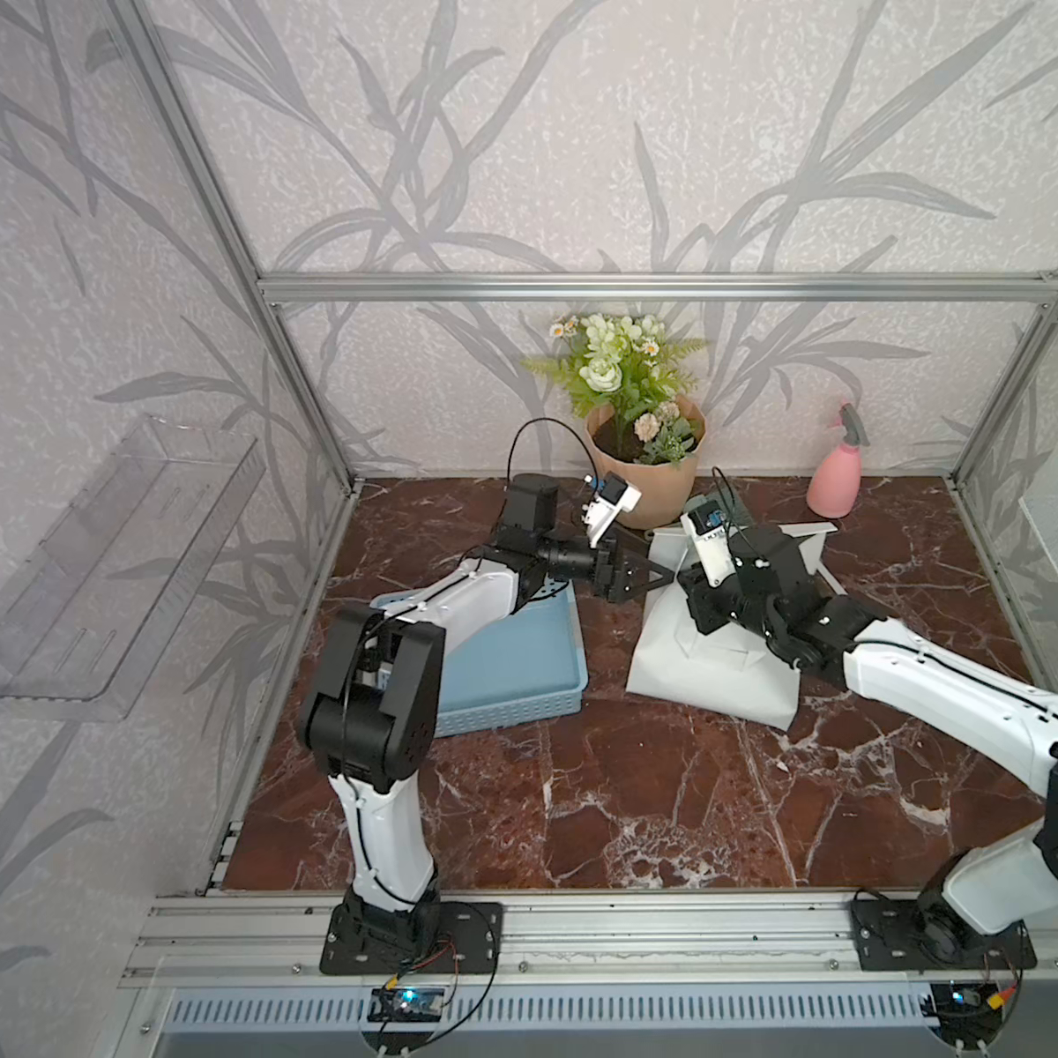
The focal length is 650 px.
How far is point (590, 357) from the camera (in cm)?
94.4
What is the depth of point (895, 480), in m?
1.232
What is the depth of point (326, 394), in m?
1.124
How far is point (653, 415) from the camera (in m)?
1.038
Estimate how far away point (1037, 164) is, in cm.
85.7
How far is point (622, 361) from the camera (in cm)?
94.0
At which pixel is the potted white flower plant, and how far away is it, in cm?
(629, 376), 94.3 cm
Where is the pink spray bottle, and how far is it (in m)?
(834, 492), 1.146 m
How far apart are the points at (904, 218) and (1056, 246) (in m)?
0.234
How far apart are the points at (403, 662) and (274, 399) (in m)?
0.727
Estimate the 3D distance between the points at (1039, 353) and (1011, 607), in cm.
41.9
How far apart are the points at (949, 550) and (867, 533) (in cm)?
14.3
